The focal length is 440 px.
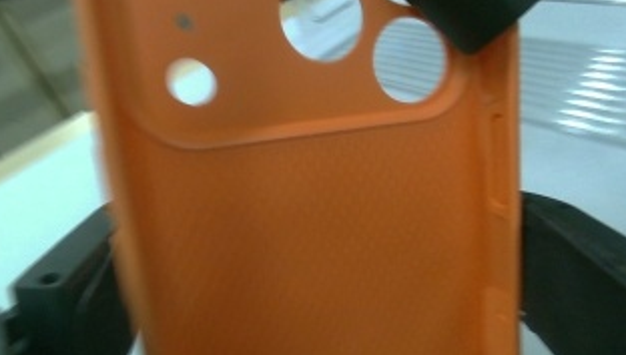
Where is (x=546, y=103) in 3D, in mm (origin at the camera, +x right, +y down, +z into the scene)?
(136, -43, 263)

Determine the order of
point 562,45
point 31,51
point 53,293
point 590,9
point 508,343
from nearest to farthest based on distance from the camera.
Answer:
point 53,293 → point 508,343 → point 562,45 → point 590,9 → point 31,51

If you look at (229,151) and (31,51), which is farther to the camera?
(31,51)

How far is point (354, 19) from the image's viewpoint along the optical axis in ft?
1.29

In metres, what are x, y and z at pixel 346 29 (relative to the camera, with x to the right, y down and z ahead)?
(0.028, -0.130, 0.386)

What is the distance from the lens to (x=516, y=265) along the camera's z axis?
8.0cm

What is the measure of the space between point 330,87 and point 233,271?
36 millimetres

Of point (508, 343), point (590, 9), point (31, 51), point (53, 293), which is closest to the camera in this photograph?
point (53, 293)

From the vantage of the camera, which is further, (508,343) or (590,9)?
(590,9)

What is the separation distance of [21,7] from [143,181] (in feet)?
4.79

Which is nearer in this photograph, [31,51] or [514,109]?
[514,109]

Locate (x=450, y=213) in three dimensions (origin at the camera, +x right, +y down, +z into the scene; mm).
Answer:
(25, 7, 82)

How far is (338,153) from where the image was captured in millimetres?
75

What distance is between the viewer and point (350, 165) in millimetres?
76

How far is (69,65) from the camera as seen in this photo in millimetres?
1333

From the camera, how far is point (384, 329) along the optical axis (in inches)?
3.20

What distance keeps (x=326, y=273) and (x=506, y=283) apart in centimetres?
3.4

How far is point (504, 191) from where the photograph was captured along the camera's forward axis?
3.13 inches

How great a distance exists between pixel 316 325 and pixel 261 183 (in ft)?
0.09

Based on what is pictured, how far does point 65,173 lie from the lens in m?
0.33

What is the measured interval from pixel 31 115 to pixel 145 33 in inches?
59.02

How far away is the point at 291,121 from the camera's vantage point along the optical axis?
0.07 meters

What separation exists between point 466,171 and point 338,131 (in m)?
0.03
